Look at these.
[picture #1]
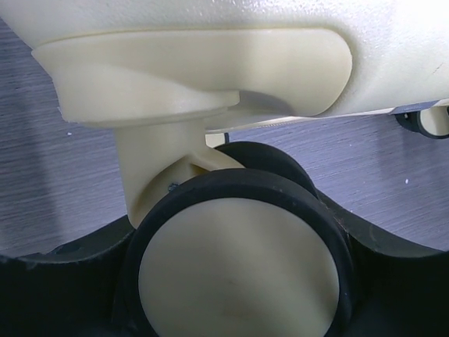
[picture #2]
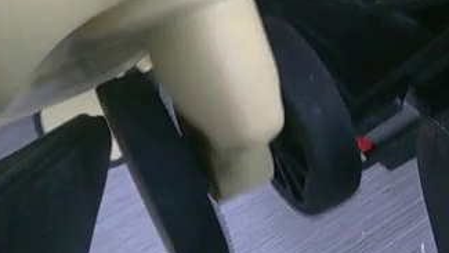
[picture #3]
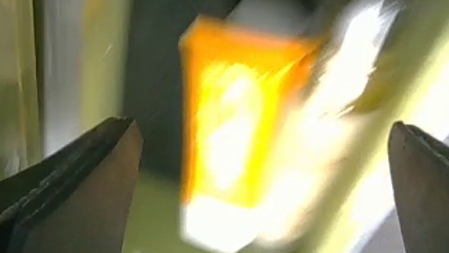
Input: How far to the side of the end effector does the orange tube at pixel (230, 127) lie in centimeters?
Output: Around 1.6 cm left.
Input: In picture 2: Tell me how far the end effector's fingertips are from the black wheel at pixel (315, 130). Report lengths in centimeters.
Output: It measures 2.7 cm.
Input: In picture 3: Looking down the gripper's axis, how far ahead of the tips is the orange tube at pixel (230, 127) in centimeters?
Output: 4.8 cm ahead.
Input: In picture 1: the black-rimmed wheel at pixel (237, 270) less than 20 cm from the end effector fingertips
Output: yes
